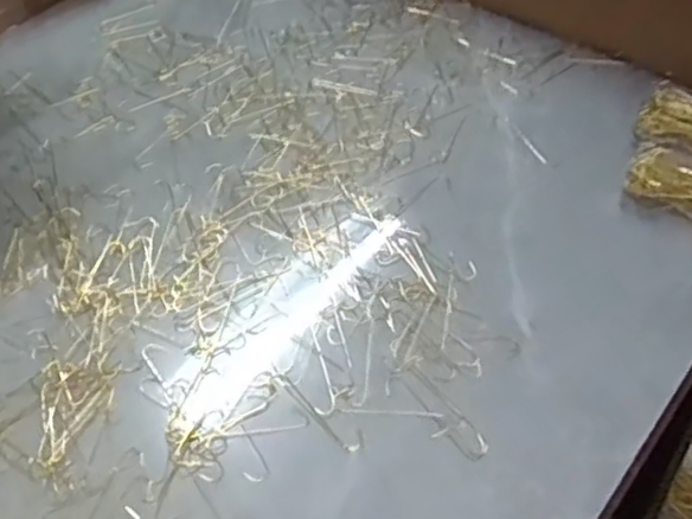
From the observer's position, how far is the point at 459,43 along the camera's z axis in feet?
2.172

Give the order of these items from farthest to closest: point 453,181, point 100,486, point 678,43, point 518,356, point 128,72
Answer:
point 678,43, point 128,72, point 453,181, point 518,356, point 100,486

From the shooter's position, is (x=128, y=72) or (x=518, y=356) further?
(x=128, y=72)

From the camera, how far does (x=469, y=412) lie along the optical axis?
0.422m

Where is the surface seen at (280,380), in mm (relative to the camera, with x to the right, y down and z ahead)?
(-39, 70, 428)

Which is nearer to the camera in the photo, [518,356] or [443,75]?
[518,356]

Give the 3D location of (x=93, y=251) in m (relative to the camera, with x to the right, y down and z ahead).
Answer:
(-0.170, -0.005, 0.480)

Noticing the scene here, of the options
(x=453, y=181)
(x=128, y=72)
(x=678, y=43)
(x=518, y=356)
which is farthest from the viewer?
(x=678, y=43)

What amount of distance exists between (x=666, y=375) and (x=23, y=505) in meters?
0.370

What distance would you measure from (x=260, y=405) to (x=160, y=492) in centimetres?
7.2

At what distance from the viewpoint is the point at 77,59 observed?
0.625m

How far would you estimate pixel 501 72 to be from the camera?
0.640m

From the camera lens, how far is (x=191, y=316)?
45.2 centimetres

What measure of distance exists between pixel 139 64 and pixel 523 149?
0.329m

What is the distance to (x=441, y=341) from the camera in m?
0.453

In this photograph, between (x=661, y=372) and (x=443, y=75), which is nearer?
(x=661, y=372)

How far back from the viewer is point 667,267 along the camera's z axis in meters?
0.497

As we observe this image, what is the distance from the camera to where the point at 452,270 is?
0.489 m

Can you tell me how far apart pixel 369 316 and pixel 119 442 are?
166mm

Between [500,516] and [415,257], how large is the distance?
0.556 feet

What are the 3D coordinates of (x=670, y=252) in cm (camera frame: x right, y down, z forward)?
(20.7, -0.5, 51.0)

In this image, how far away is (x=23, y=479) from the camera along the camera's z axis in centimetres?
37.8

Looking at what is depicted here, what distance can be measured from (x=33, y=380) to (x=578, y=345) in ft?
1.049
